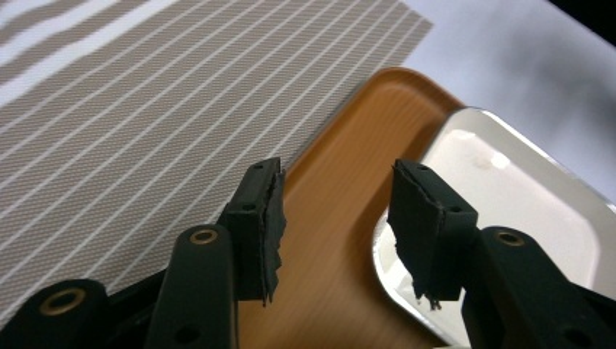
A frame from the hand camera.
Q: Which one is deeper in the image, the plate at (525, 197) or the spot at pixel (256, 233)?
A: The plate at (525, 197).
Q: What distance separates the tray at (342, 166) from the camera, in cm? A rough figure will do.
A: 20 cm.
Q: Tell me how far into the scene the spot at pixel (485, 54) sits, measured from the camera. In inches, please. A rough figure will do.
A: 11 in.
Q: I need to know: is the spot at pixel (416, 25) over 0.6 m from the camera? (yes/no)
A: No.
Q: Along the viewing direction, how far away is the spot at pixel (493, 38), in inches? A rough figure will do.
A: 11 in.
